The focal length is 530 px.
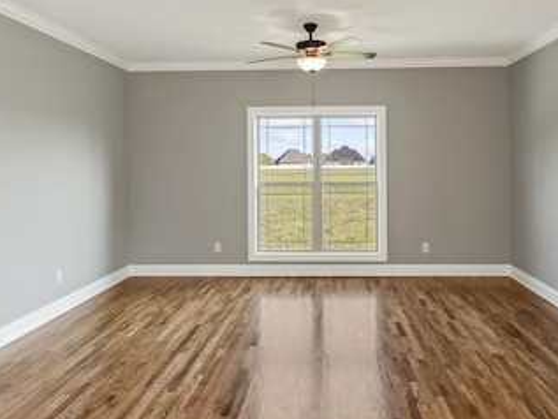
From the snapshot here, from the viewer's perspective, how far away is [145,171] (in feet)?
23.4

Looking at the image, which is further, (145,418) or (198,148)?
(198,148)

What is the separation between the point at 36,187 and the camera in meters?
5.06

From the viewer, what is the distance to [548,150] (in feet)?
17.7

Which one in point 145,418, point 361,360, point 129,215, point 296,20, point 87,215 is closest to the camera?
point 145,418

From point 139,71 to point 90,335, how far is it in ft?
11.9

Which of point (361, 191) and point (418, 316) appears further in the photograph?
point (361, 191)

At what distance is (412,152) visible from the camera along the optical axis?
264 inches

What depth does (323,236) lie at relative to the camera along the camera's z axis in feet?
23.1

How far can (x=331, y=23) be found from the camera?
484 cm

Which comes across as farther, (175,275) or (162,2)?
(175,275)

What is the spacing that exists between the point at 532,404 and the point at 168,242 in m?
5.03

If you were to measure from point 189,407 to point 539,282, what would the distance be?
4169mm

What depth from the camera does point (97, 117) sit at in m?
6.24

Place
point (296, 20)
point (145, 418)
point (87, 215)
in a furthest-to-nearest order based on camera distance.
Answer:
1. point (87, 215)
2. point (296, 20)
3. point (145, 418)

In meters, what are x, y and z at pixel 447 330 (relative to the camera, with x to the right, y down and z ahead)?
(1.48, 1.03, 4.59)

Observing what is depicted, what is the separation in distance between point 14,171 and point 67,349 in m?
1.57

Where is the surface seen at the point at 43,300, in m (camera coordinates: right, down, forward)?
(-2.18, 0.82, 5.23)

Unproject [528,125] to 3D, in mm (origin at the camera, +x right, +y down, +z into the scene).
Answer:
(2906, -972, 5870)

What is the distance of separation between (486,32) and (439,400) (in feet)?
12.2

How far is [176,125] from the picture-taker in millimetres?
7018

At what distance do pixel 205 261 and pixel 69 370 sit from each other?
3.18m

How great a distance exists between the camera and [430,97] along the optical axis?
21.7ft
